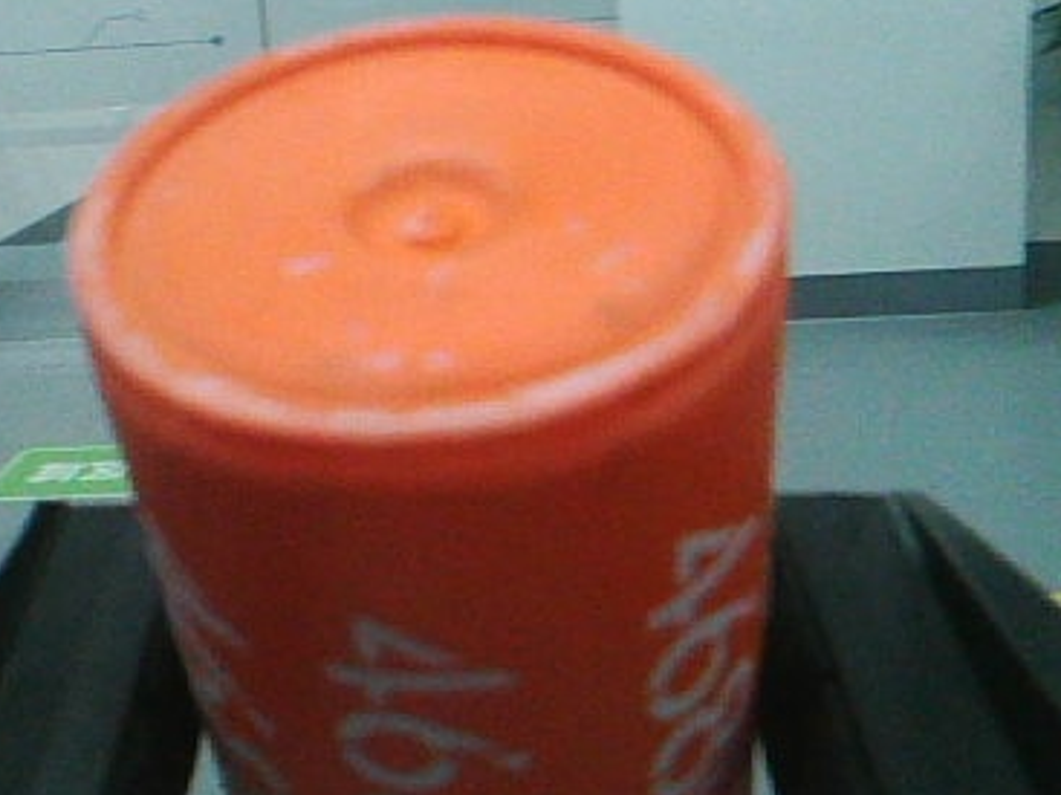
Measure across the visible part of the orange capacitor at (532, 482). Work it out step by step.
Actual size ~ 3.8 cm
Edge pixels: (134, 482), (773, 482)
Size in the image = 773 - 134 = 639 px
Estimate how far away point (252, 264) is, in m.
0.087
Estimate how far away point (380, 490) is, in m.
0.076
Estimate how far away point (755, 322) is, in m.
0.082
